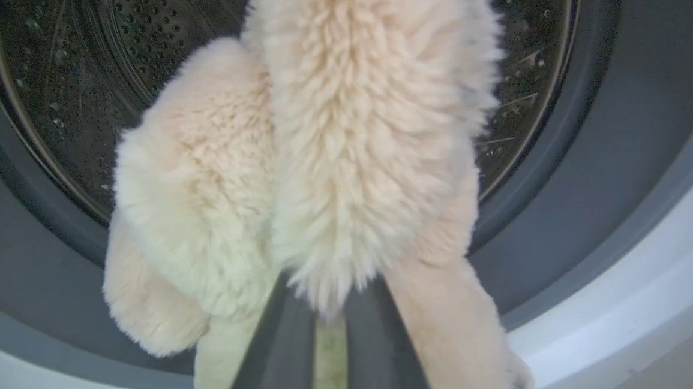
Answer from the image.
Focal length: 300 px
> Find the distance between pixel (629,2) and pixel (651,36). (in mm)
Just about 22mm.
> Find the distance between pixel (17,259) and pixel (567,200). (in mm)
Just about 281mm.
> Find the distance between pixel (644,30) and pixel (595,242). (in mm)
Just about 105mm.
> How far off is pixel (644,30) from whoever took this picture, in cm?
12.9cm.
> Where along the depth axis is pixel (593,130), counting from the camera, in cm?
About 16.5cm from the camera.
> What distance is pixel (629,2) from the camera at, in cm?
Around 13.3cm.
